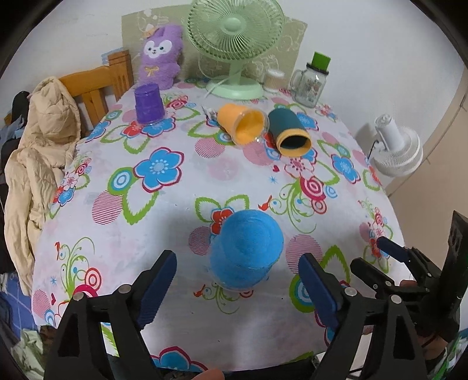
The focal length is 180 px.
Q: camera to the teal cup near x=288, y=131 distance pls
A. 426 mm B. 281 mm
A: B. 281 mm
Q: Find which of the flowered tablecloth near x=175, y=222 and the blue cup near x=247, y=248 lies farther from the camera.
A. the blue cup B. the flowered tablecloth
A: B. the flowered tablecloth
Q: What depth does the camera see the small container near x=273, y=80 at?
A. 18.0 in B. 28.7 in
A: A. 18.0 in
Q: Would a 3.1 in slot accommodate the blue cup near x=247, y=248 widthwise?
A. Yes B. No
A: A. Yes
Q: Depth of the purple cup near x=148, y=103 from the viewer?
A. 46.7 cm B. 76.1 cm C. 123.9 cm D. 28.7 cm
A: D. 28.7 cm
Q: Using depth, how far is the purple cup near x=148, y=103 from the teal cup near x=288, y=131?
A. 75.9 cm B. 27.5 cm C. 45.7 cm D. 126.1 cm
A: B. 27.5 cm
